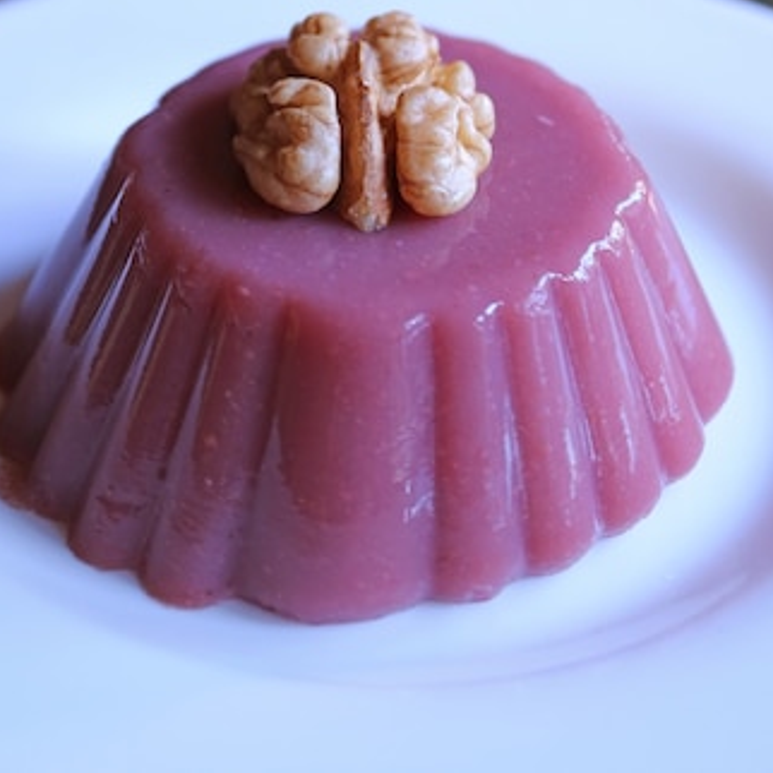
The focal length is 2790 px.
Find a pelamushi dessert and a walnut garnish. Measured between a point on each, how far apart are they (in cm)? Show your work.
Pelamushi dessert: at (361, 330), depth ≈ 33.2 cm
Walnut garnish: at (363, 121), depth ≈ 34.1 cm
Gap in the image plane ≈ 2.5 cm
Depth gap = 34.1 - 33.2 = 0.9 cm
Straight-line distance = √(gap in the image plane² + depth gap²) = √(2.5² + 0.9²) = 2.7 cm
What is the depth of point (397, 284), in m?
0.334
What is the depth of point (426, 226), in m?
0.340
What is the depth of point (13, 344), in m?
0.360
